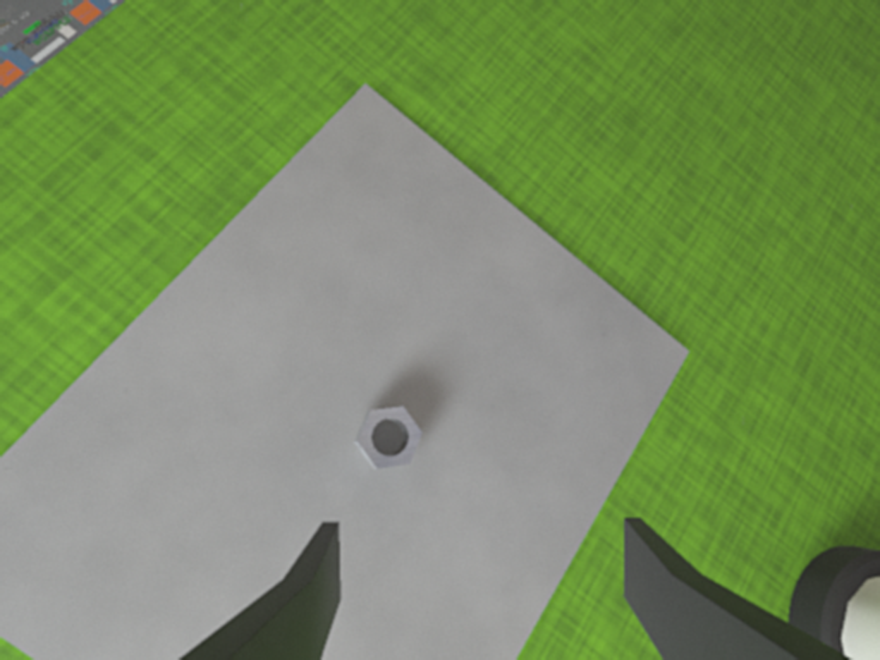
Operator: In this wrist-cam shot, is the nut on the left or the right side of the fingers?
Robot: Left.
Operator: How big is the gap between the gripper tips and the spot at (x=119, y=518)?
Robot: ~16.7 cm.
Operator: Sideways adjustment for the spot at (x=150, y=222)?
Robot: Left 14.4 cm.
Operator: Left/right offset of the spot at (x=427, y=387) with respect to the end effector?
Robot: Left 1.7 cm.
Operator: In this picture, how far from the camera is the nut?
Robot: ~25.7 cm.
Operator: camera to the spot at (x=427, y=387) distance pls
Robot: ~27.5 cm.
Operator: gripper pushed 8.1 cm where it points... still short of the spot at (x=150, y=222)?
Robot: Yes.
